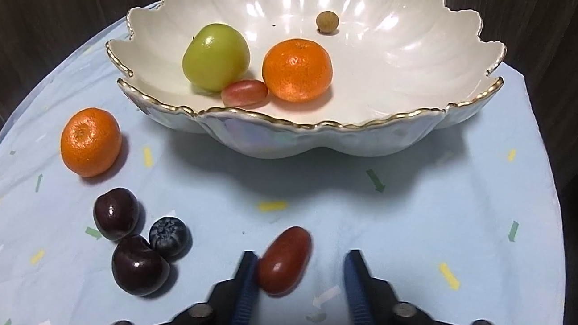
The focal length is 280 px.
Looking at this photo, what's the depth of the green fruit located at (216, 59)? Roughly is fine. It's 16cm away.
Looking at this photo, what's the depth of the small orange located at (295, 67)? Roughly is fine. It's 15cm away.
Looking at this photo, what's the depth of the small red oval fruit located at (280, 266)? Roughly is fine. It's 11cm away.
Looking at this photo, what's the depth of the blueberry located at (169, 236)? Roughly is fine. It's 12cm away.
